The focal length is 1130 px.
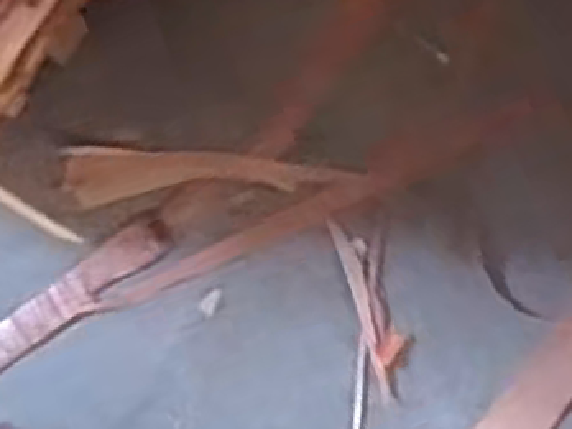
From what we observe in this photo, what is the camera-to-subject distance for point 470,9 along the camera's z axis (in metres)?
1.27

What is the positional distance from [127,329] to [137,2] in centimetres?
38.2

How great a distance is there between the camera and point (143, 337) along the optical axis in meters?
1.28

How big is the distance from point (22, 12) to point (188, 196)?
0.907 feet

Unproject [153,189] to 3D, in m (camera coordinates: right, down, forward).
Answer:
(-0.148, -0.029, 1.317)

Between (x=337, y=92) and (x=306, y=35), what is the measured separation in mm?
79

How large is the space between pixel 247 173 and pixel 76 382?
11.59 inches

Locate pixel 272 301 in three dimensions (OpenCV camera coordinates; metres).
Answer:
(-0.014, 0.097, 1.278)

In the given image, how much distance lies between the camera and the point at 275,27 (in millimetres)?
1327

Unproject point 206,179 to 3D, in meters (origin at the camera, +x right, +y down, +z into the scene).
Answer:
(-0.089, -0.040, 1.317)

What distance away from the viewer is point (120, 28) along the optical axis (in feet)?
4.43

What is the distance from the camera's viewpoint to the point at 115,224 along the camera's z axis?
4.310 feet

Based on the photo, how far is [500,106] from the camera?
1248 mm

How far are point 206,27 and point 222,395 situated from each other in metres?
0.42

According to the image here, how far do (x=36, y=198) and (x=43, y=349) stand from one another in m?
0.17

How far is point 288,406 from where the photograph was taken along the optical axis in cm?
125.5

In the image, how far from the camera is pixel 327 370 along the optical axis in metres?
1.25

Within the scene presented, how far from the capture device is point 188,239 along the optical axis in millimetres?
1305
